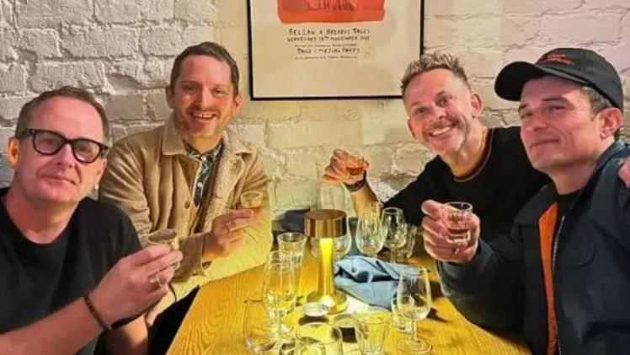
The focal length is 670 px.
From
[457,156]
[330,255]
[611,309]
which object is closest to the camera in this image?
[611,309]

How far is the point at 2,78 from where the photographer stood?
2.12m

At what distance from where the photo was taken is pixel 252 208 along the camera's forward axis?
178 cm

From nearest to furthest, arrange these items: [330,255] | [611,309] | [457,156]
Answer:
1. [611,309]
2. [330,255]
3. [457,156]

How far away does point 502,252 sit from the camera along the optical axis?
1.61 metres

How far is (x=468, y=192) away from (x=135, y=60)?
44.1 inches

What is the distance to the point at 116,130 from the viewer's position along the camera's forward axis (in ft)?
7.08

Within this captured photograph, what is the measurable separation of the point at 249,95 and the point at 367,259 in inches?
27.9

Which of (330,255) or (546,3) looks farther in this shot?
(546,3)

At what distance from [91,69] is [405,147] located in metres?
1.05

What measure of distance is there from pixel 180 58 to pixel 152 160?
0.31 m

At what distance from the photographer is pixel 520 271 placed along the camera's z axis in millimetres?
1567

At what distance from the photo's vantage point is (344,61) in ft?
7.00

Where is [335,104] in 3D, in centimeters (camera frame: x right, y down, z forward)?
(7, -24, 218)

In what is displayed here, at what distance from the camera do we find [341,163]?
2.03m

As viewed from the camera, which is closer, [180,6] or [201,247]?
[201,247]

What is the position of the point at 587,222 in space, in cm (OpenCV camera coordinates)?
(54, 9, 132)

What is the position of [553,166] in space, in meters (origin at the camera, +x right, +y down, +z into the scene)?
(0.50, -0.02, 1.41)

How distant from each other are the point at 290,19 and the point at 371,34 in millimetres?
260

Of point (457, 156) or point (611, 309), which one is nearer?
point (611, 309)

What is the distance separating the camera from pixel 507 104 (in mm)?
2195

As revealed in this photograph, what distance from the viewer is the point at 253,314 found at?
1.43m

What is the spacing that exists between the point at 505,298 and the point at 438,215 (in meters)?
0.26
